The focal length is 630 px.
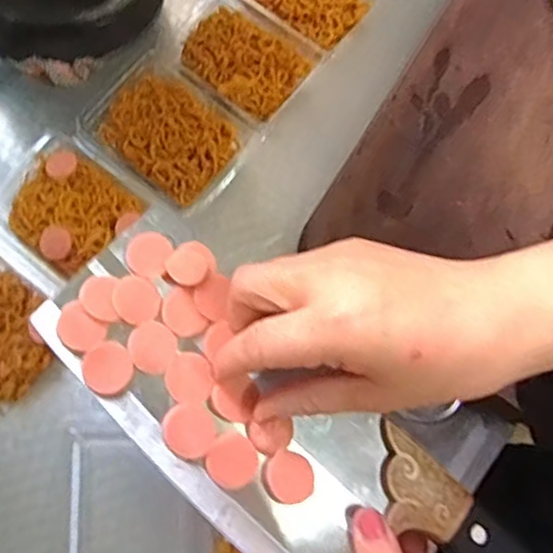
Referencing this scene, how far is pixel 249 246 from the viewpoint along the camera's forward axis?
87.0 cm

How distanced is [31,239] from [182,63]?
0.184 meters

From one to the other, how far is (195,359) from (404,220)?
0.753 ft

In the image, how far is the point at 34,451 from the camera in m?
0.401

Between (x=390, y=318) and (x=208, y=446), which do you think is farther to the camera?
(x=208, y=446)

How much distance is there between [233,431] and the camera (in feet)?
0.951

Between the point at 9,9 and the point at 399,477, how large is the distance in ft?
1.256

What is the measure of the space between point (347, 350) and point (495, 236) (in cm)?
27.4

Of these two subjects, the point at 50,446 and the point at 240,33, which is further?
the point at 240,33

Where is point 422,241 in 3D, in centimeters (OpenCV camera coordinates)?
(10.0, -2.7, 46.6)

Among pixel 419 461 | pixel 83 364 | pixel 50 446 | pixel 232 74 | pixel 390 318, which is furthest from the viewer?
pixel 232 74

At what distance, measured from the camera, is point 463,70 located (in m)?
0.512

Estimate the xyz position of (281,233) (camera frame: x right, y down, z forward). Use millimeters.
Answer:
(3, -62, 877)

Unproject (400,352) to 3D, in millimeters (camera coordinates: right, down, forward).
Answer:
(43, 26, 241)

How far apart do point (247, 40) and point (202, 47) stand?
3.6 cm

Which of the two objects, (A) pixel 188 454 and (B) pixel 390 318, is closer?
(B) pixel 390 318

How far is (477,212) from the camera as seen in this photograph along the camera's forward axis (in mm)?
479

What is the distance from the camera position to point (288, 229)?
878 mm

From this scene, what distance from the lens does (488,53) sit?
1.709 feet

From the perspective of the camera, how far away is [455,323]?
247 millimetres

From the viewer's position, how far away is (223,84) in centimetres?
47.7

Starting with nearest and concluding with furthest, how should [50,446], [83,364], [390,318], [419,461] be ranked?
[390,318] → [83,364] → [419,461] → [50,446]

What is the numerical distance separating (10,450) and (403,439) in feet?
0.804
